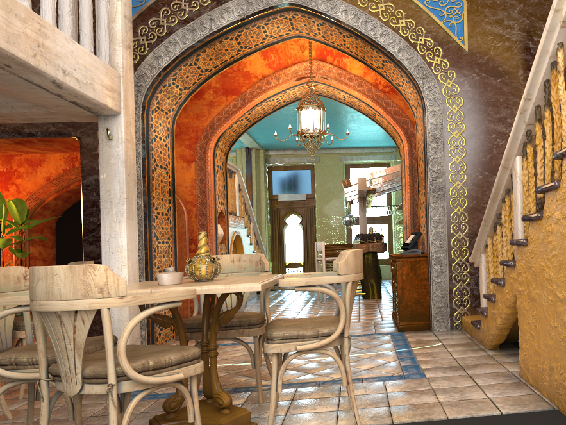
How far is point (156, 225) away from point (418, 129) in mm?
3835

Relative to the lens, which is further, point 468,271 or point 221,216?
point 221,216

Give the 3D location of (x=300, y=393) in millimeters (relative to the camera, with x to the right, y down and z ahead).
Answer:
(164, 1492, 4560)

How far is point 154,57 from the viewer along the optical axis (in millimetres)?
7634

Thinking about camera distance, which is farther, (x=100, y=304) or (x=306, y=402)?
(x=306, y=402)

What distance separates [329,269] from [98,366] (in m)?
14.9

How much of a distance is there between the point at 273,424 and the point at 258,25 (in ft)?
18.7

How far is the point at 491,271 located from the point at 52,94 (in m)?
4.26

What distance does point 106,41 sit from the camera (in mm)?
5313

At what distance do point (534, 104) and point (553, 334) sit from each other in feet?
5.84

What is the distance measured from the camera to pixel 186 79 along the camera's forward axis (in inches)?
326

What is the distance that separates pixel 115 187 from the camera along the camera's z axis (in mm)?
5450

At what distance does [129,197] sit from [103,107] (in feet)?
2.66

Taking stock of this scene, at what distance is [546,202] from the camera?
11.7 ft

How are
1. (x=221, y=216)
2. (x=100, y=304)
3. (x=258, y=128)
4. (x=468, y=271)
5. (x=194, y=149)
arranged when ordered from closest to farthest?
(x=100, y=304) → (x=468, y=271) → (x=194, y=149) → (x=221, y=216) → (x=258, y=128)

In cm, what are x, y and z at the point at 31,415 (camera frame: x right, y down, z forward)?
(-158, 135, 410)

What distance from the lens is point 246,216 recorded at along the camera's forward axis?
47.1 ft

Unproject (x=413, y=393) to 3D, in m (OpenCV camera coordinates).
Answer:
(1.03, 1.43, 4.16)

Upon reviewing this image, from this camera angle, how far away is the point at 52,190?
11.2m

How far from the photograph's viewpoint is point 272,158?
60.9 feet

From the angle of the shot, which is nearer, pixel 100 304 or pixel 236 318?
pixel 100 304

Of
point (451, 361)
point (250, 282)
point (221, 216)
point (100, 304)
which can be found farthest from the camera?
point (221, 216)

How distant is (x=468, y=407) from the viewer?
3639 mm
